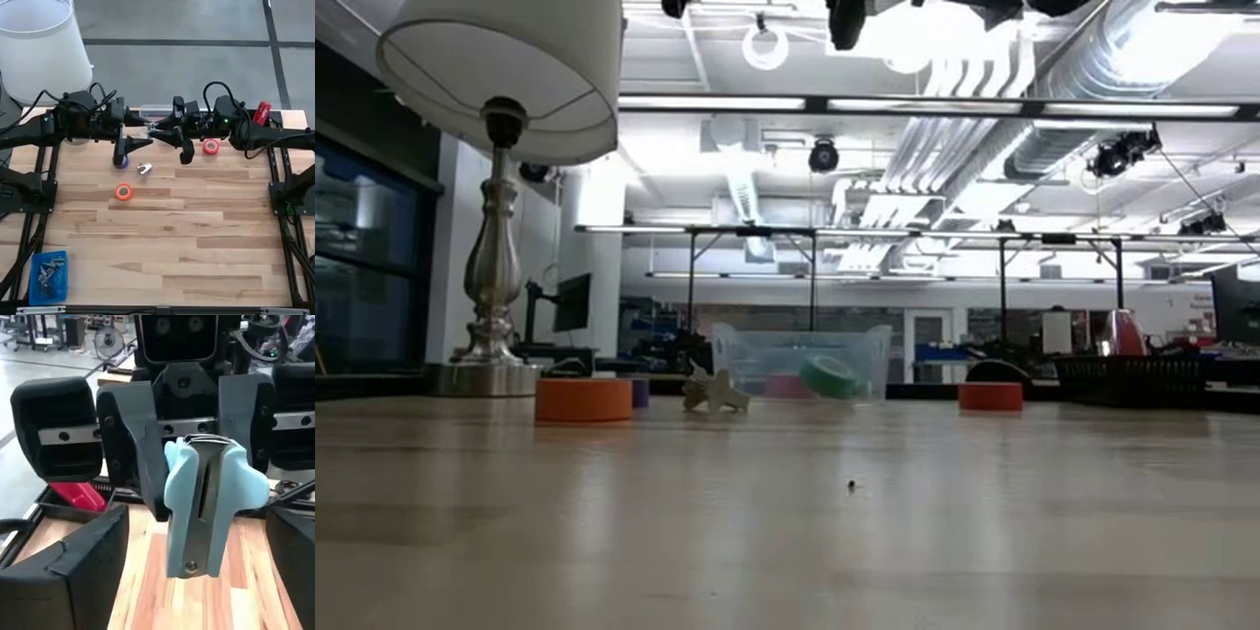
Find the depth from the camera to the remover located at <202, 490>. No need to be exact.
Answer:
9 cm
